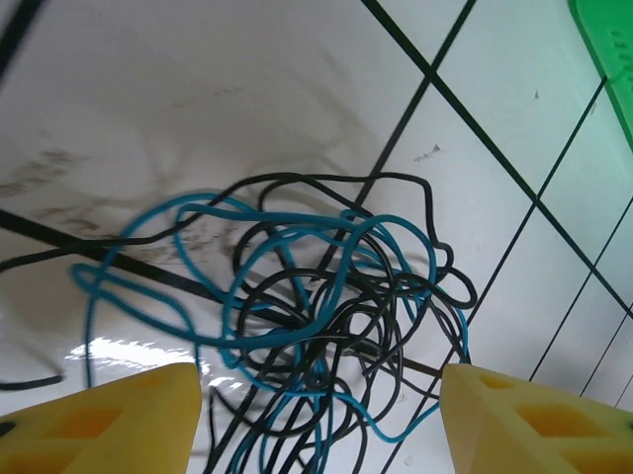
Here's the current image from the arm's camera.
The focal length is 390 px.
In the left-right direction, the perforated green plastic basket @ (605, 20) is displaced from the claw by 11.4 cm to the right.
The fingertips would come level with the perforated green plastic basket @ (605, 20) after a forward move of 10.9 cm.
